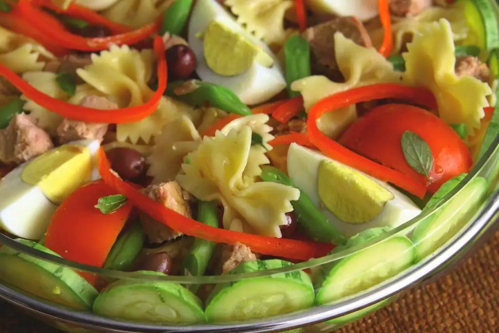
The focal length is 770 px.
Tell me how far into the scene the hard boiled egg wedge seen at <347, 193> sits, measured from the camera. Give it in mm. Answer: approx. 299 mm
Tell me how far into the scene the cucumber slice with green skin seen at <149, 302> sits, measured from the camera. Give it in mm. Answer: approx. 264 mm
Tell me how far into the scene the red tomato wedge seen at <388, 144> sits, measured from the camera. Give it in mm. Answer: approx. 316 mm
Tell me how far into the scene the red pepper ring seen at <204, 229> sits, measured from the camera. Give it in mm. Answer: approx. 287 mm
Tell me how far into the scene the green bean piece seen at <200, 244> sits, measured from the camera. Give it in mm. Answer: approx. 286 mm
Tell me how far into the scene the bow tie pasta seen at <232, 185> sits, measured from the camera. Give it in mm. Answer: approx. 302 mm
